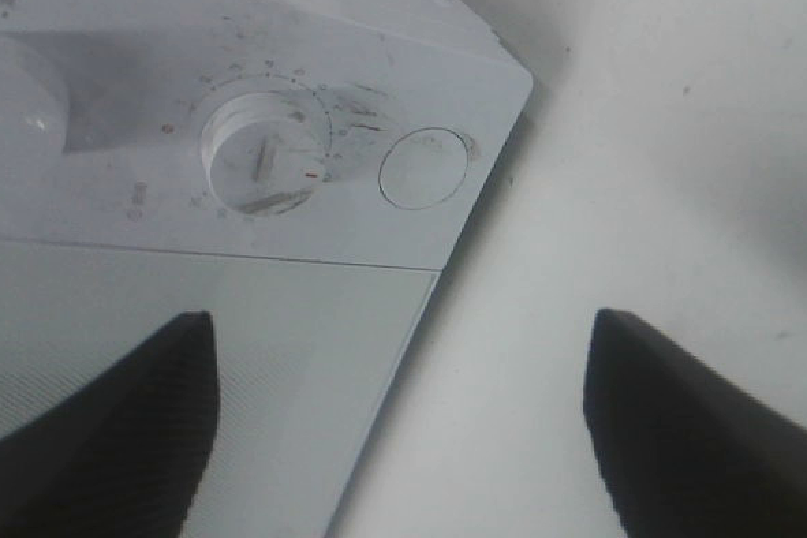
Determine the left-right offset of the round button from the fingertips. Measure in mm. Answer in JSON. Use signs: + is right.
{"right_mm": 13}

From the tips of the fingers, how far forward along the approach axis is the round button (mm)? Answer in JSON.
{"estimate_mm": 134}

